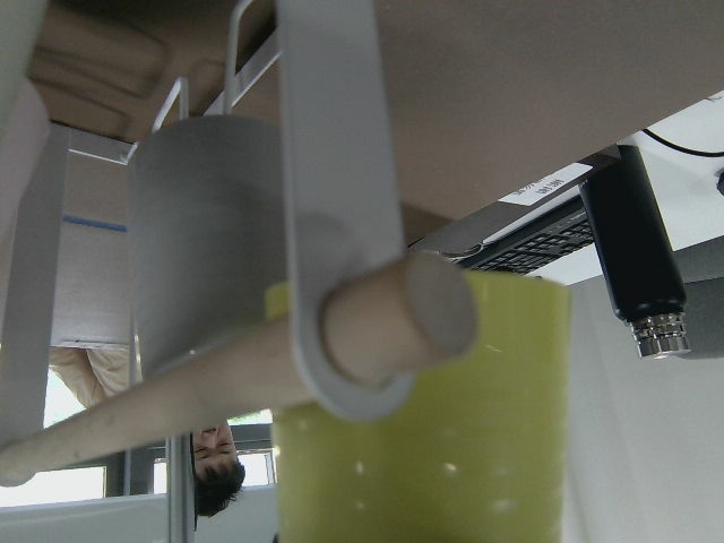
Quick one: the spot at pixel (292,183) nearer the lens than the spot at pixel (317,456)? Yes.
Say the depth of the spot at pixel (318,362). 6.2 centimetres.
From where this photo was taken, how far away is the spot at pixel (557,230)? 74.1 centimetres.
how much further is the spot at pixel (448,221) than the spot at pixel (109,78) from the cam 20.5 centimetres.
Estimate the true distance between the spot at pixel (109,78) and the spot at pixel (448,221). 28.8 centimetres.
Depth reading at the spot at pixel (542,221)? 73.3 centimetres.
